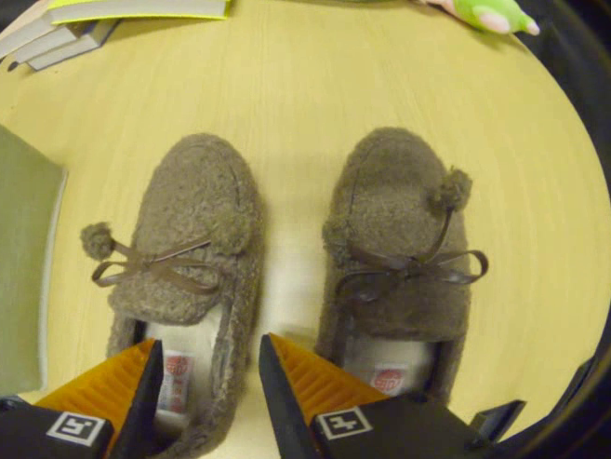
- excess range of point 112,47 relative to the tabletop at 289,76: 44 millimeters.
- deeper object, point 426,61 vs point 247,416: Point 426,61.
- point 161,140 camera range: 246 millimeters.
- point 225,104 z-depth: 255 millimeters.
- viewer distance to point 361,125: 242 millimeters.
